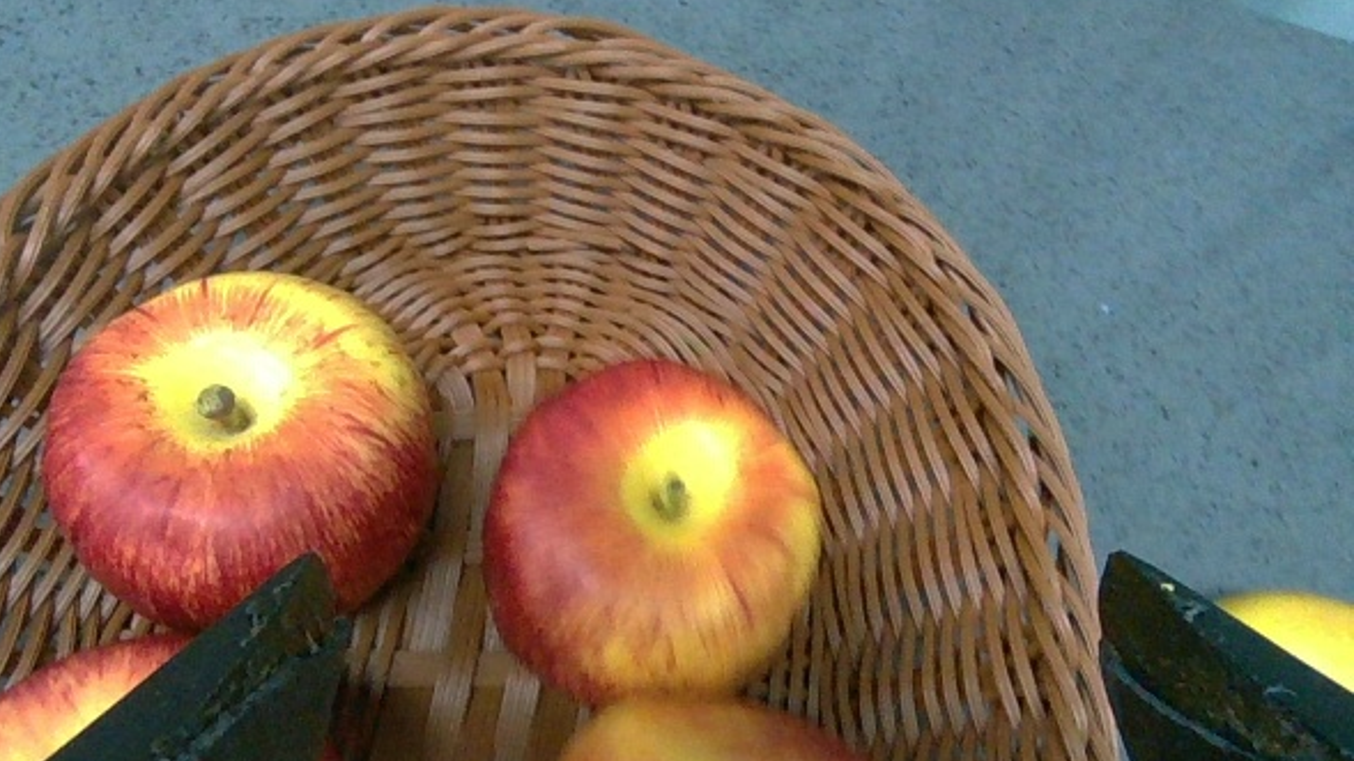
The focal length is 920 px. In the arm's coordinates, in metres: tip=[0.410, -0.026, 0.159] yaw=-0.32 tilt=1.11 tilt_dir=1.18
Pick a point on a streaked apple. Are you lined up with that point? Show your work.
Streaked apple: at (242, 424)
Where the gripper would land if lowered vertically: (595, 715)
Offset right in the picture ~ -0.068 m
Offset up in the picture ~ 0.045 m
Picture right, in the arm's axes = (cos(yaw), sin(yaw)) = (cos(-0.32), sin(-0.32)) = (0.949, -0.315)
Picture up, in the arm's axes = (-sin(yaw), cos(yaw)) = (0.315, 0.949)
Move = offset right * picture right + offset up * picture up = -0.068 * (0.949, -0.315) + 0.045 * (0.315, 0.949) = (-0.050, 0.064) m
New position = tip + move = (0.410, -0.026) + (-0.050, 0.064) = (0.360, 0.038) m
Distance to move = sqrt((-0.050)**2 + 0.064**2) = 0.081 m
Lined up (within 0.02 m)? 0.081 >= 0.02, so no
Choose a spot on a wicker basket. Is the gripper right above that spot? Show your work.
Wicker basket: at (559, 198)
Where the gripper would land if lowered vertically: (595, 715)
Offset right in the picture ~ -0.010 m
Offset up in the picture ~ 0.147 m
Picture right, in the arm's axes = (cos(yaw), sin(yaw)) = (cos(-0.32), sin(-0.32)) = (0.949, -0.315)
Picture up, in the arm's axes = (-sin(yaw), cos(yaw)) = (0.315, 0.949)
Move = offset right * picture right + offset up * picture up = -0.010 * (0.949, -0.315) + 0.147 * (0.315, 0.949) = (0.037, 0.143) m
New position = tip + move = (0.410, -0.026) + (0.037, 0.143) = (0.447, 0.117) m
Distance to move = sqrt(0.037**2 + 0.143**2) = 0.148 m
Lined up (within 0.02 m)? 0.148 >= 0.02, so no
